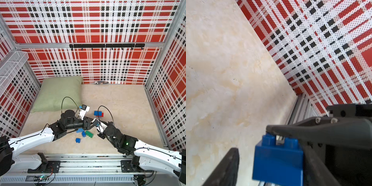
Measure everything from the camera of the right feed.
| physical length of the small dark-blue brick located at column 277, row 163 | 32 mm |
| measured depth of the small dark-blue brick located at column 277, row 163 | 89 mm |
